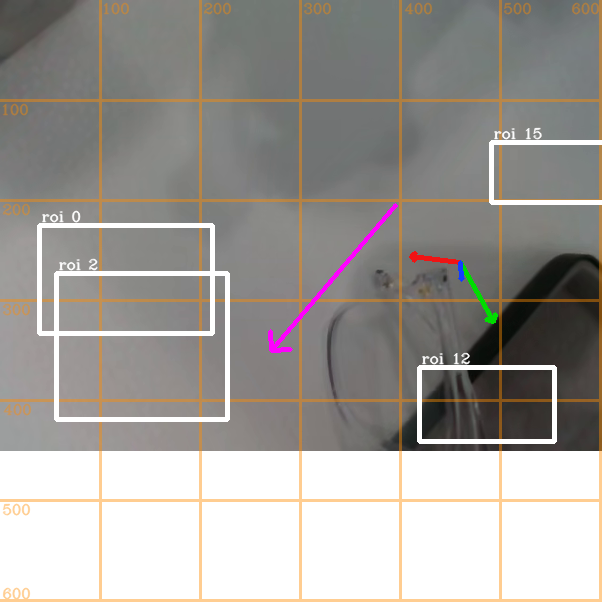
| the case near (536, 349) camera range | 23.4 centimeters |
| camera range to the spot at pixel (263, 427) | 22.2 centimeters |
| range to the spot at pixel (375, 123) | 22.6 centimeters |
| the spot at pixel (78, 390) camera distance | 20.9 centimeters |
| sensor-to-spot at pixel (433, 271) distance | 23.3 centimeters |
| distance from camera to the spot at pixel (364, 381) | 22.9 centimeters |
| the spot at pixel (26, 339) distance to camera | 20.5 centimeters |
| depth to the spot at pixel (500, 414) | 23.2 centimeters |
